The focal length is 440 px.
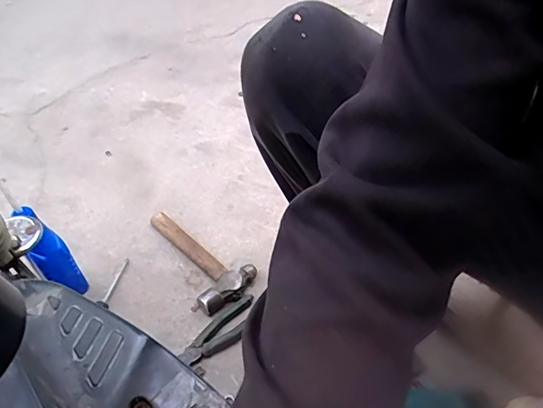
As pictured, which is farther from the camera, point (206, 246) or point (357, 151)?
point (206, 246)

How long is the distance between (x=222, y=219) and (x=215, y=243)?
6.5cm

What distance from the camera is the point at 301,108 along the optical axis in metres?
0.370

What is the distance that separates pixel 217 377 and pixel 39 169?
63.3 centimetres

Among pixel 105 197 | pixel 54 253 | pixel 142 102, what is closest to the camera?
pixel 54 253

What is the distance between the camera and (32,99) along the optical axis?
116.4cm

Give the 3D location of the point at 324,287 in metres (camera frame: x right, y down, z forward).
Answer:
(0.029, 0.046, 0.237)

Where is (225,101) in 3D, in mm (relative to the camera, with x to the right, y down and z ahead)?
(-120, -265, 1123)

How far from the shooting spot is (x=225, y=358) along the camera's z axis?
651 millimetres

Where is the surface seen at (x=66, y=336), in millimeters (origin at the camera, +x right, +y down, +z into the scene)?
(-151, 97, 319)

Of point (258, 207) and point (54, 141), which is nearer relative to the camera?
point (258, 207)

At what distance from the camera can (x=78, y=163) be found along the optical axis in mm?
966

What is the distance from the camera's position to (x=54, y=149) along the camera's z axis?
3.338ft

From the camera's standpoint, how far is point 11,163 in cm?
97.2

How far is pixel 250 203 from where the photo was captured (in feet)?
2.877

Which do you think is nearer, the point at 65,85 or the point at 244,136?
the point at 244,136

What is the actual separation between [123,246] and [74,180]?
0.227m

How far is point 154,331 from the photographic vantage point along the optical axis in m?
0.684

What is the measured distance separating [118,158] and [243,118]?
1.002 ft

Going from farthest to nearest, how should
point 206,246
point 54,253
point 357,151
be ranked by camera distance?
point 206,246, point 54,253, point 357,151

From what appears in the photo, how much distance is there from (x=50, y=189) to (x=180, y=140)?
29.7cm

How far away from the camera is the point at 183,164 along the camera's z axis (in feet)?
3.166

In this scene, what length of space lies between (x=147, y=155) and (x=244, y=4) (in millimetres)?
855
